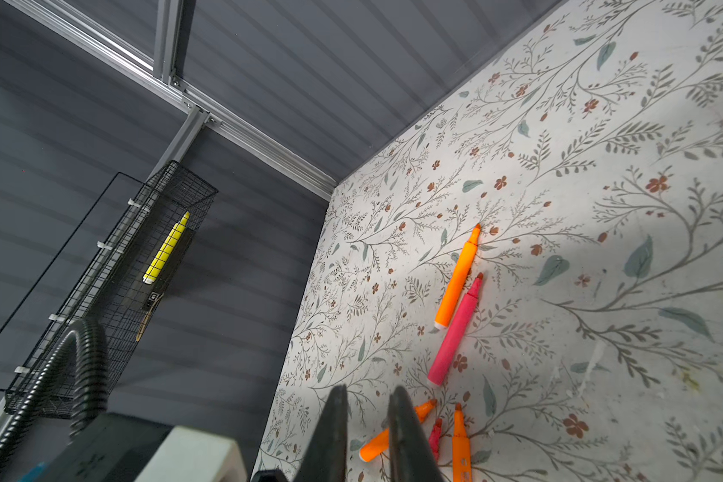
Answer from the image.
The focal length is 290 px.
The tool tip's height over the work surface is 19.5cm.
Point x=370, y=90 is 9.4cm above the work surface.
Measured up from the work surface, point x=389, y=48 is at 11.8cm.
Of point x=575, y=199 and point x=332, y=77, point x=575, y=199 is lower.
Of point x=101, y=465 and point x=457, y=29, point x=101, y=465 is higher.
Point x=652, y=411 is 0.0cm above the work surface.
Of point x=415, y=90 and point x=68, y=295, point x=415, y=90 is lower.
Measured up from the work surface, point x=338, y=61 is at 17.5cm.
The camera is 26.1cm above the work surface.
